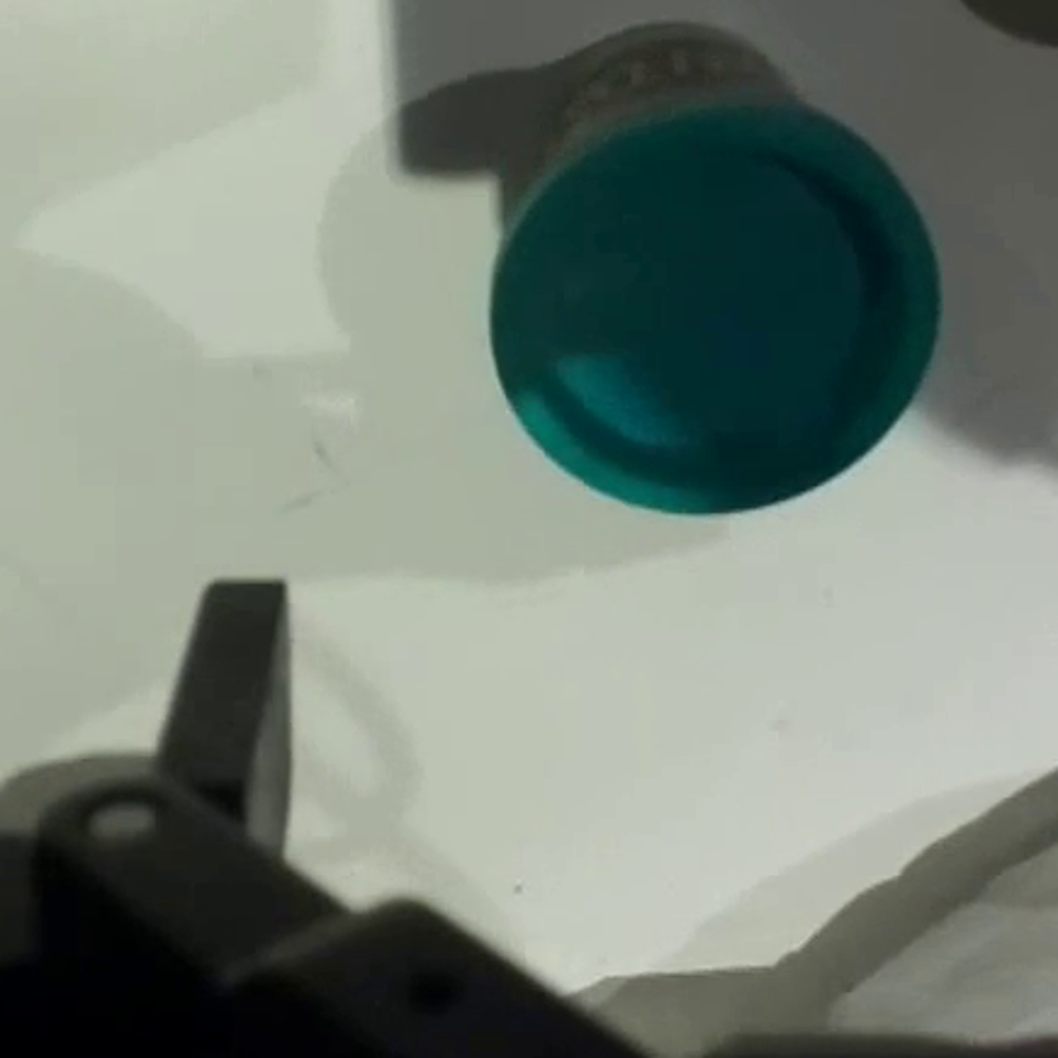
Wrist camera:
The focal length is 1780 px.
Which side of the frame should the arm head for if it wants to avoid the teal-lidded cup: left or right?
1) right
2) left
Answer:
2)
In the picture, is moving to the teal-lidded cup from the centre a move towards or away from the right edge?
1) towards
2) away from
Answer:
1)
